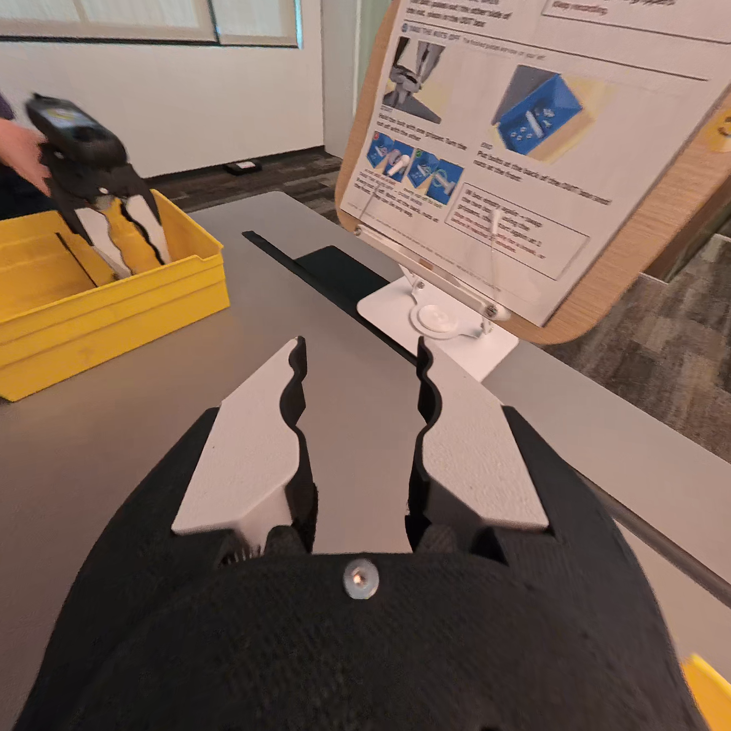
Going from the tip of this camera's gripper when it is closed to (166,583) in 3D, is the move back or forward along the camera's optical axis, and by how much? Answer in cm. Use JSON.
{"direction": "back", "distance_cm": 9.9}

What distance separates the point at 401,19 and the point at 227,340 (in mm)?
403

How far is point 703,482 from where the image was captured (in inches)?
14.02

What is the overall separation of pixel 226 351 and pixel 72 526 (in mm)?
229

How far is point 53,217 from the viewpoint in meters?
0.415

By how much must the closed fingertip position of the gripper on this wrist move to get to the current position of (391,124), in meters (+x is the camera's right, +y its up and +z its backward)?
(0.030, 0.248, -0.182)

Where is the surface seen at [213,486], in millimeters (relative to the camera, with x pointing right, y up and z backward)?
(-34, -27, -69)

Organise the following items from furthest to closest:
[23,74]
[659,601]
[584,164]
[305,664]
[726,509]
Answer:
[23,74], [726,509], [659,601], [584,164], [305,664]

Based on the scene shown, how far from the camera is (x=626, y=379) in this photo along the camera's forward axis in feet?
4.721

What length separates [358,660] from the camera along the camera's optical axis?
0.042 metres

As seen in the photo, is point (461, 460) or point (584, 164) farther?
point (584, 164)

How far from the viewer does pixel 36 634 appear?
0.229 meters

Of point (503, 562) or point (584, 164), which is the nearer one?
point (503, 562)

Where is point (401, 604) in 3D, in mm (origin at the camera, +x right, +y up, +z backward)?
(6, -37, -47)

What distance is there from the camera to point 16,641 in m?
0.226

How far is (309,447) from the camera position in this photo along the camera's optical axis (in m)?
0.341

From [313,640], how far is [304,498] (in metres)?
0.036

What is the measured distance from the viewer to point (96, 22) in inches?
70.74

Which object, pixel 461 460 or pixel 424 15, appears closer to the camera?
pixel 461 460

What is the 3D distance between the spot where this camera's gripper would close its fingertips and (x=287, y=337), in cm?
31.4

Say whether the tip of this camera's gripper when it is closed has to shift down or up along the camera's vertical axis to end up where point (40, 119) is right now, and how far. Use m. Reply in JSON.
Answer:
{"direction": "up", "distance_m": 0.218}

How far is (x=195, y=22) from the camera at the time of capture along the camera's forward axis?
206.9cm

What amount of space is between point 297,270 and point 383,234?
0.758 feet

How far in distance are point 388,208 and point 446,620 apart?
38.2 centimetres

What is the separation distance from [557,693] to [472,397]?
0.064 meters

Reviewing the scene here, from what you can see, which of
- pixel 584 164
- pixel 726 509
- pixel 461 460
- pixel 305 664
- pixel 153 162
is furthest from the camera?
pixel 153 162

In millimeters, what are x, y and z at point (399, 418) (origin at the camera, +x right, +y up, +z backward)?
(42, -65, -375)
